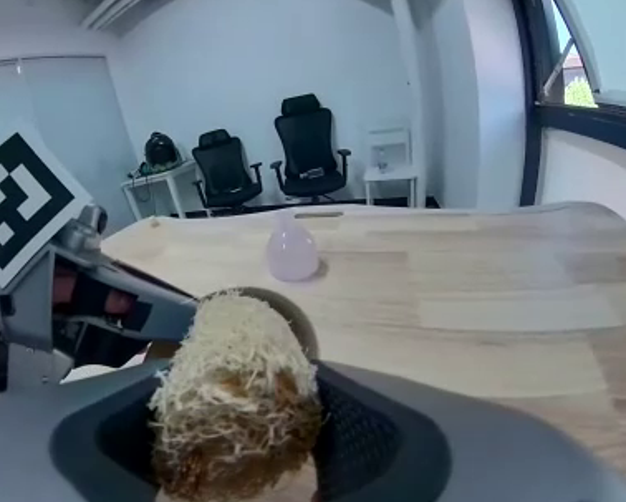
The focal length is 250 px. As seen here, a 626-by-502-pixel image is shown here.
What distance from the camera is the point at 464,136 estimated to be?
137.2 centimetres

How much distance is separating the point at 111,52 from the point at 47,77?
1.042 meters

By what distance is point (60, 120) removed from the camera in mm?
1569

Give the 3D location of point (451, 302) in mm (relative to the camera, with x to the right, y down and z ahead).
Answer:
(160, 58, 282)

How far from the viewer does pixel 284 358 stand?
76 millimetres

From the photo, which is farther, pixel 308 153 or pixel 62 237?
pixel 308 153

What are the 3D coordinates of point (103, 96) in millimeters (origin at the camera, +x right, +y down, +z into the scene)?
(-2472, -1943, 2047)

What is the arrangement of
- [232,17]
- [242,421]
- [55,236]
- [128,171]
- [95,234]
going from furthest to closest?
[128,171] → [232,17] → [95,234] → [55,236] → [242,421]

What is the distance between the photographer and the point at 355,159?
2.339m

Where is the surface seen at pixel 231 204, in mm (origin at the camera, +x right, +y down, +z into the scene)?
(-730, -424, 2143)

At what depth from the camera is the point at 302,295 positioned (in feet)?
1.063

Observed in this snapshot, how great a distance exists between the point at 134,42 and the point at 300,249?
3643 mm

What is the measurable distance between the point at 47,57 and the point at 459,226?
143.66 inches

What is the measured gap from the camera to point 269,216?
2.026 ft

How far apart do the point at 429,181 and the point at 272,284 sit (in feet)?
7.038

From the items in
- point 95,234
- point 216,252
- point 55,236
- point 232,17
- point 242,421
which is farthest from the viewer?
point 232,17

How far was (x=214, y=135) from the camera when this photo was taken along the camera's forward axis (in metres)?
2.306

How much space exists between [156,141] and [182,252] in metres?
2.231

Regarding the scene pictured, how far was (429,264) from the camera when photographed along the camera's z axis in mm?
352

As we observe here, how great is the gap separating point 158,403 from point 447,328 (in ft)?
0.875

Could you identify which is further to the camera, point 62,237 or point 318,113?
point 318,113

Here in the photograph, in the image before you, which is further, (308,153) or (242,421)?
(308,153)

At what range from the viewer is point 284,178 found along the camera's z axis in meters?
2.308
